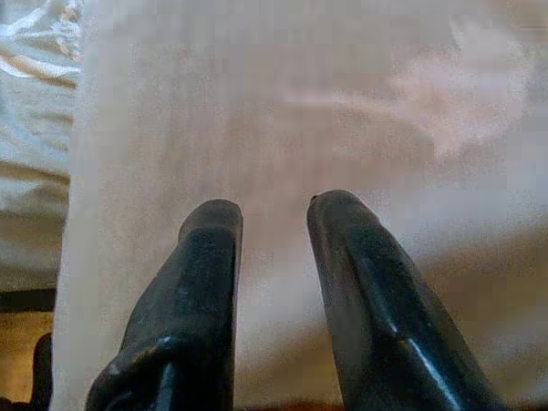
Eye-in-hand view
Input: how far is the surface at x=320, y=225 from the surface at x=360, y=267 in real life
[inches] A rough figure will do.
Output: 1 in
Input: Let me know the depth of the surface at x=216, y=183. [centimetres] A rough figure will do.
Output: 15 cm
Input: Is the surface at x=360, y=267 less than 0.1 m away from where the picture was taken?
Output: yes
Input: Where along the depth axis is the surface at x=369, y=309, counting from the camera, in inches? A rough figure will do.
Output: 2 in
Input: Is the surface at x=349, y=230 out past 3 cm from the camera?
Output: yes
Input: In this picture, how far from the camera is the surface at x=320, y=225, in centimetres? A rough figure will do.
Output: 9 cm
